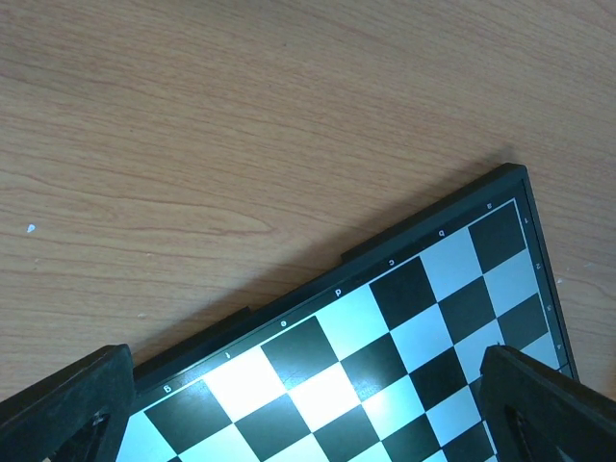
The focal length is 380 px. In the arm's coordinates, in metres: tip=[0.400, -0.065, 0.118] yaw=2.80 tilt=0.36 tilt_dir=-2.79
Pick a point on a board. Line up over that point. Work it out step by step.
Board: pixel (360, 374)
Going straight down, the gripper lands at: (251, 260)
Error right in the image ≈ 0.056 m
Error up in the image ≈ -0.064 m
Image right, in the arm's axes = (cos(yaw), sin(yaw)) = (cos(2.80), sin(2.80)) = (-0.942, 0.335)
Image up, in the arm's axes = (-sin(yaw), cos(yaw)) = (-0.335, -0.942)
Move = error right · image right + error up · image up = 0.056 · (-0.942, 0.335) + (-0.064) · (-0.335, -0.942) = (-0.031, 0.079) m
New position = tip + move = (0.400, -0.065) + (-0.031, 0.079) = (0.369, 0.014) m
Length of the move = √((-0.031)² + 0.079²) = 0.085 m
Lined up to begin with (within 0.02 m)? 0.085 ≥ 0.02, so no
